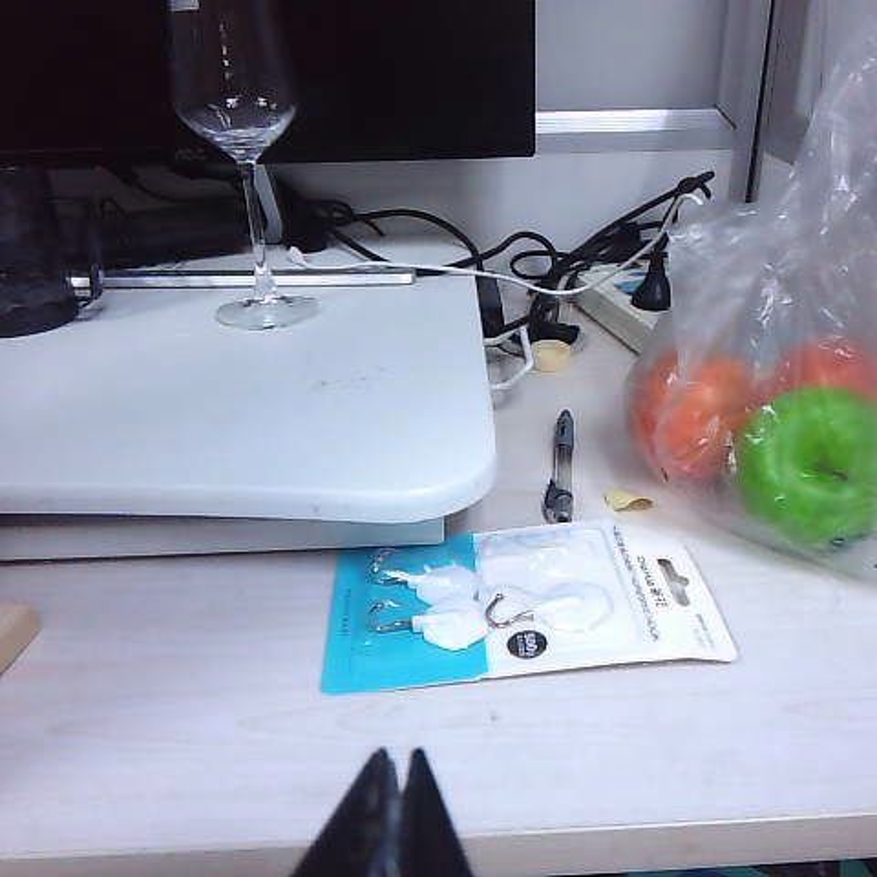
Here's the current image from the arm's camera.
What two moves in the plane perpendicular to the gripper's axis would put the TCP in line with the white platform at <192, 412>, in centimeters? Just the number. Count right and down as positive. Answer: [-15.7, 14.9]
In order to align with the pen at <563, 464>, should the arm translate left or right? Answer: right
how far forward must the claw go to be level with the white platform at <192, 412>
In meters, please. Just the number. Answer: 0.336
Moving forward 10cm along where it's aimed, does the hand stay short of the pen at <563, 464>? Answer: Yes
